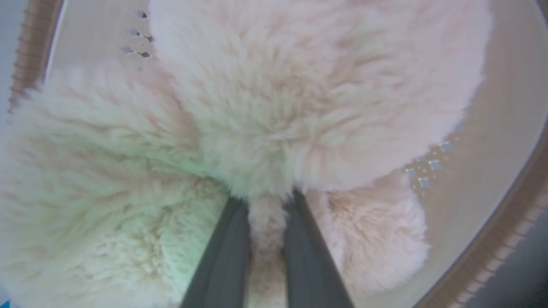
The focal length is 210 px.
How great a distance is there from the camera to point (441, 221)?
0.110 meters

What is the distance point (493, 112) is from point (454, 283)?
0.279 ft

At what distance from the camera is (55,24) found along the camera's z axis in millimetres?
98

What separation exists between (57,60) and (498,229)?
231 mm

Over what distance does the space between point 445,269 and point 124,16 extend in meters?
0.224

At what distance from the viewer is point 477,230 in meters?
0.092

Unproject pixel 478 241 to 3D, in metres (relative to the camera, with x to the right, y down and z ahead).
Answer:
(0.095, 0.042, 0.091)

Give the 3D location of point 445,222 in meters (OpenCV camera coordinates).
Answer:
(0.093, 0.038, 0.107)

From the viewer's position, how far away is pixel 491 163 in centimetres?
9.5

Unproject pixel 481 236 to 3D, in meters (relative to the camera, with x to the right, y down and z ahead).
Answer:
(0.096, 0.040, 0.090)

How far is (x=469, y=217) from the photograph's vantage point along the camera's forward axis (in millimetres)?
97

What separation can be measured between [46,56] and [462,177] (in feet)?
0.751

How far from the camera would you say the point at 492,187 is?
0.092 meters

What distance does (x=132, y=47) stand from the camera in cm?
13.0

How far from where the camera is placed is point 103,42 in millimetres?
120

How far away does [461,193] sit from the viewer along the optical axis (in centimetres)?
10.5
